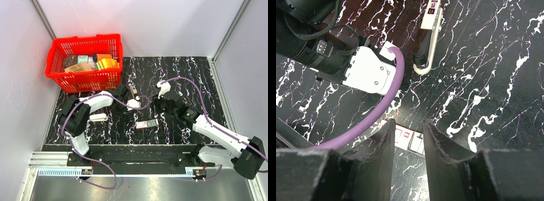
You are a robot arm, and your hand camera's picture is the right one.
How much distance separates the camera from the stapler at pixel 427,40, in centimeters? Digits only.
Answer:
29.3
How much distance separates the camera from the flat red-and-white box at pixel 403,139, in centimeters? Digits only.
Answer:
31.6
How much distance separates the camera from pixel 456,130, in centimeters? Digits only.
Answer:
31.1
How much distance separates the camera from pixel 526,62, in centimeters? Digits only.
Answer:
30.5
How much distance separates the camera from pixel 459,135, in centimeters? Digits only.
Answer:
30.8
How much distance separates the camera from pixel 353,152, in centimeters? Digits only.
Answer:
7.5
